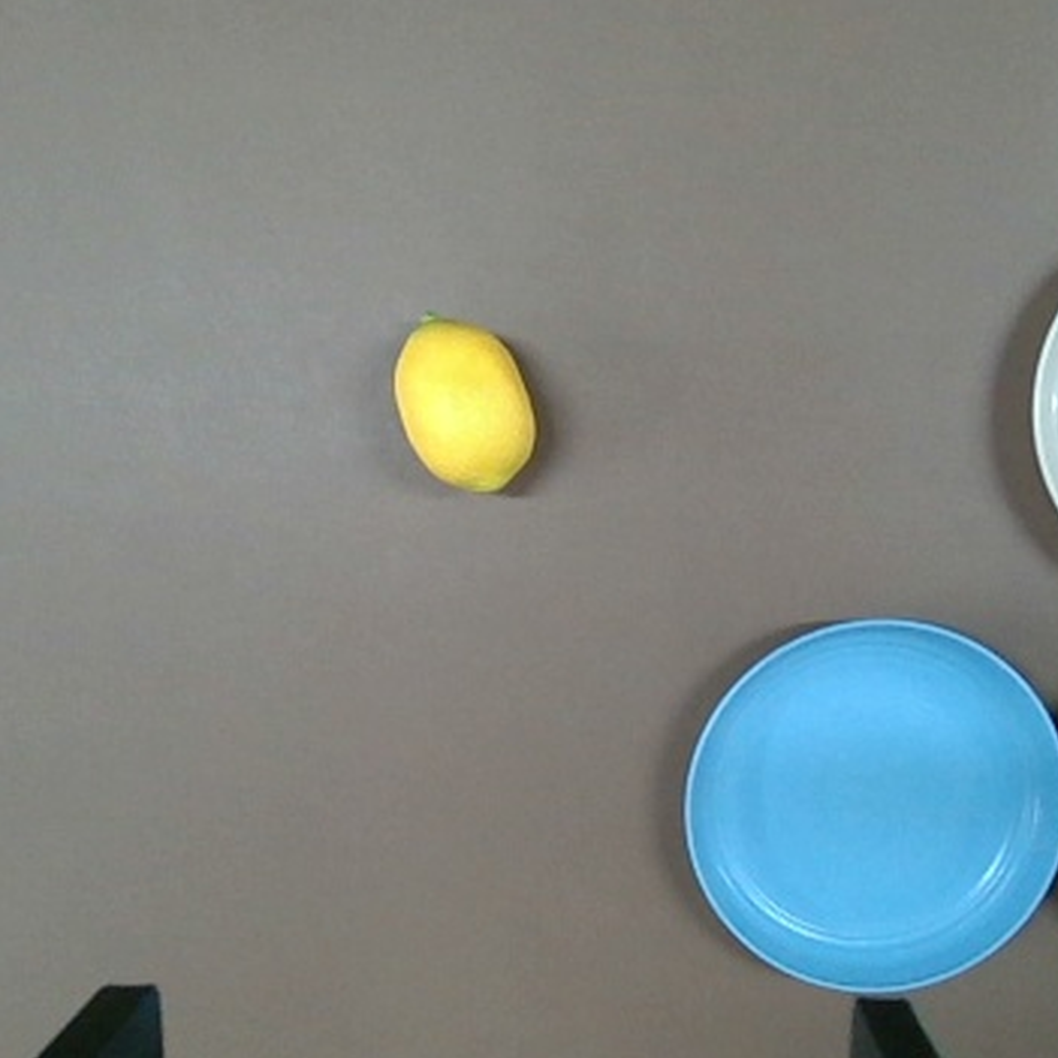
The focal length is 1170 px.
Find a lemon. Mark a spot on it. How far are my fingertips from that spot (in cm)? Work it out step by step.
Where the fingertips would meet: at (508, 1054), depth ≈ 16.4 cm
Lemon: at (468, 420), depth ≈ 55.1 cm
Ahead = object depth − fingertip depth = 55.1 − 16.4 = 38.7 cm
Right of the fingertips ≈ -4.3 cm
Down from the fingertips ≈ -15.3 cm
Total distance = √(ahead² + right² + down²) = √(38.7² + (-4.3)² + (-15.3)²) = 41.8 cm
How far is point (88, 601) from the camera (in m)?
0.627
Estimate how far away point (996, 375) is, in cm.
60.1
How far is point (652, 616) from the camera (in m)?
0.620
